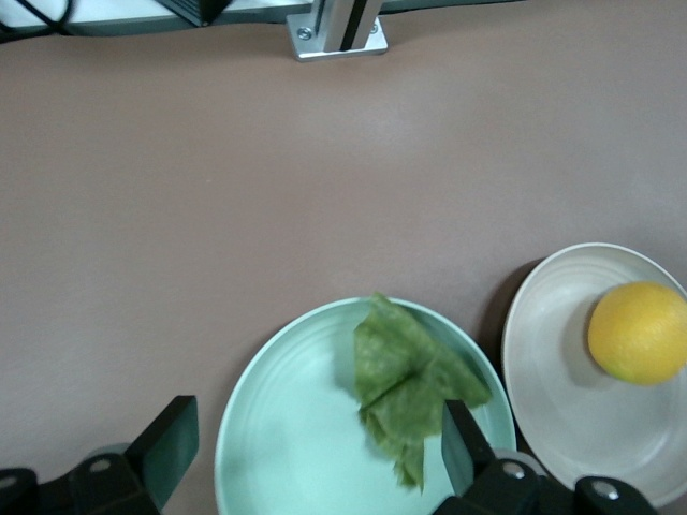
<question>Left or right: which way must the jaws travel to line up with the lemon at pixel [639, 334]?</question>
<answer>Right.</answer>
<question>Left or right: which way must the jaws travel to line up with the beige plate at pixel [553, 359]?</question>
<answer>Right.</answer>
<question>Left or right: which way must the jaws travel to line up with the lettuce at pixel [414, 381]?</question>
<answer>Right.</answer>
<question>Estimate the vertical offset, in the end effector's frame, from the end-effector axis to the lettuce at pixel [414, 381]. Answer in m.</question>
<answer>Down: 0.029 metres.</answer>
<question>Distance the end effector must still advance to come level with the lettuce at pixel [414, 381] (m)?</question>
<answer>0.116 metres.</answer>
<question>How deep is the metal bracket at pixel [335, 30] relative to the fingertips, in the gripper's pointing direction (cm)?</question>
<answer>17.8 centimetres.</answer>
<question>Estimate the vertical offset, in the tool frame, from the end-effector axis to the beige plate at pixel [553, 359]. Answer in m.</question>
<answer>Down: 0.032 metres.</answer>
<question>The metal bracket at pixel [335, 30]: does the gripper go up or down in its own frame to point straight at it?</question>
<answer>Up.</answer>
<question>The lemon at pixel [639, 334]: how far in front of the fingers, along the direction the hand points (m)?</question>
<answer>0.140 metres.</answer>
